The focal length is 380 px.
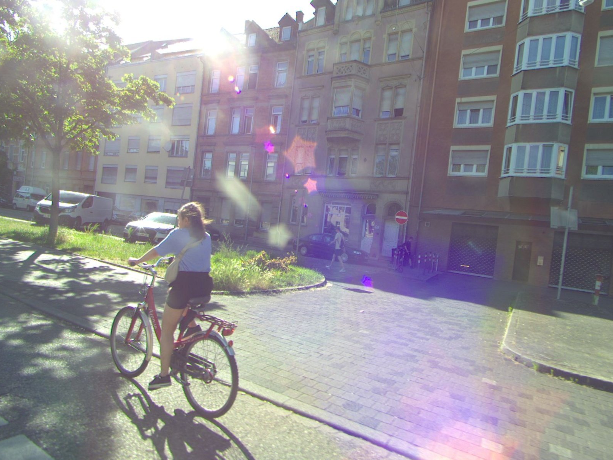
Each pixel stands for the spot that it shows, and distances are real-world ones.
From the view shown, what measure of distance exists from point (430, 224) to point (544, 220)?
6.04 metres

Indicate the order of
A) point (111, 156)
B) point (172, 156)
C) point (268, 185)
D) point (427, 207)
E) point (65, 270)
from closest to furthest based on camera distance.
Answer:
point (65, 270), point (427, 207), point (268, 185), point (172, 156), point (111, 156)

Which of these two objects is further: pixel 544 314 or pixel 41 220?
pixel 41 220

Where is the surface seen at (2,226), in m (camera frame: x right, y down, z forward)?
(-13.53, -0.15, 17.49)

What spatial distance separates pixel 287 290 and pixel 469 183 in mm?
15656

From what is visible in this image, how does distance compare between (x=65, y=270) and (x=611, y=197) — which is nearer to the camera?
(x=65, y=270)

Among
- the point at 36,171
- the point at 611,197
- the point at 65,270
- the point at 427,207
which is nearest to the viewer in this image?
the point at 65,270

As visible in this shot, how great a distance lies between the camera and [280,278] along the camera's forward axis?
34.3 feet

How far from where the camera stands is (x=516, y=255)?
19864mm

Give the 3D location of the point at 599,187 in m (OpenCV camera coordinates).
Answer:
(14.22, -2.01, 17.84)

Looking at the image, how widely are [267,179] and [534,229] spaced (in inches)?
737

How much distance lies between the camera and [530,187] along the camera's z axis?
1897 centimetres

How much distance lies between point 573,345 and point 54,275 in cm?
1026

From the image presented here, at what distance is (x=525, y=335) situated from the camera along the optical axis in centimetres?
670

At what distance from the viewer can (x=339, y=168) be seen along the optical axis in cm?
2682

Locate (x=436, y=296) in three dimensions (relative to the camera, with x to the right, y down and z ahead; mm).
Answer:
(4119, 2011, 11738)

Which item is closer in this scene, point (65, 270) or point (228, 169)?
point (65, 270)

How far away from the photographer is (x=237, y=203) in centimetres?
3117

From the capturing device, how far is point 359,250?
21.1 metres

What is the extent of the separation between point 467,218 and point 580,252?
8069 millimetres

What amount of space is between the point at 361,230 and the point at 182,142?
1960cm

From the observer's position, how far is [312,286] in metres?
10.4

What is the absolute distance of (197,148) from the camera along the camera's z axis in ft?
109
